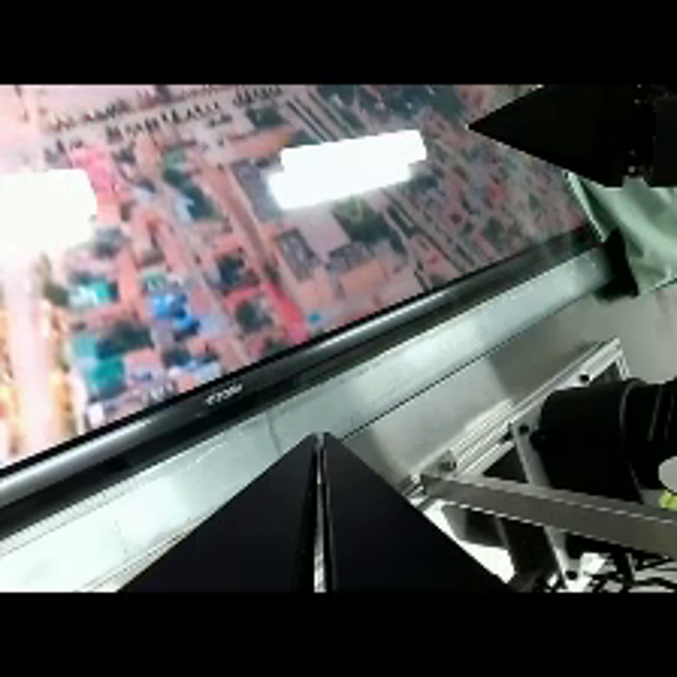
<question>Camera-wise, the surface at (303, 170) or the surface at (134, 542), which is closer?</question>
<answer>The surface at (134, 542) is nearer the lens.</answer>
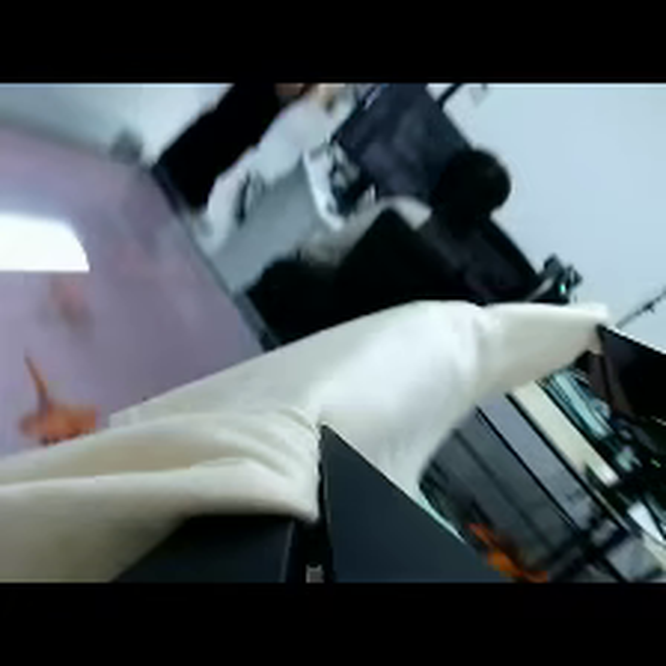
<question>Camera-wise, the surface at (450, 286) or the surface at (203, 275), which is closer?</question>
<answer>The surface at (203, 275) is nearer the lens.</answer>
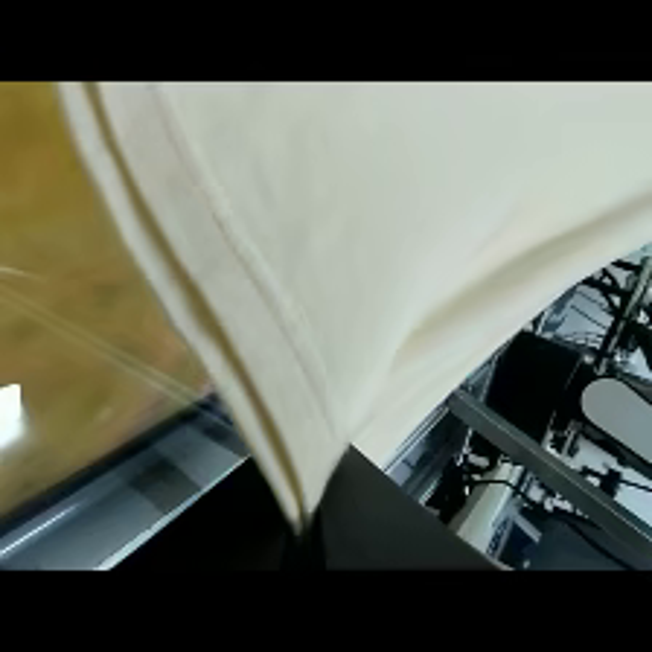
<question>Camera-wise, the surface at (638, 525) or the surface at (630, 359), which is closer?</question>
<answer>The surface at (638, 525) is nearer the lens.</answer>
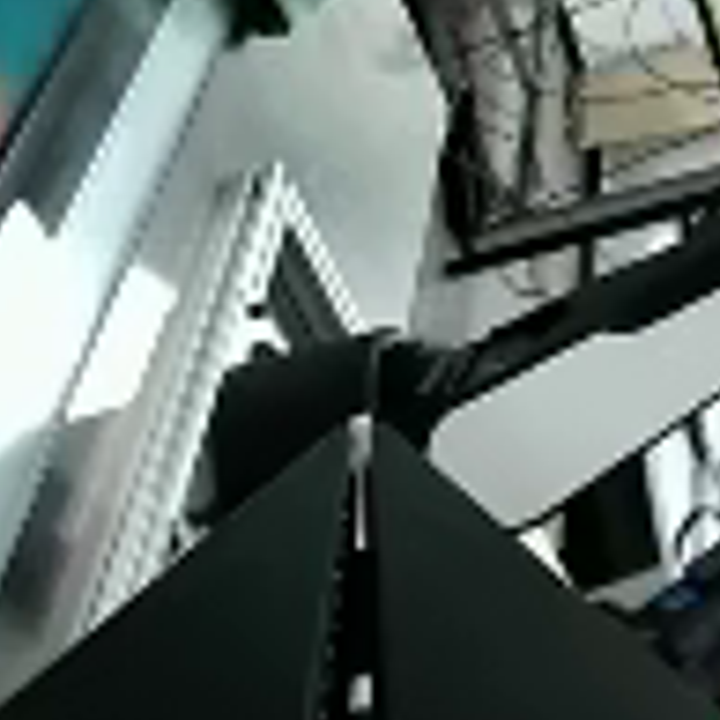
<question>Camera-wise, the surface at (181, 397) or the surface at (397, 189), which is closer?</question>
<answer>The surface at (181, 397) is nearer the lens.</answer>
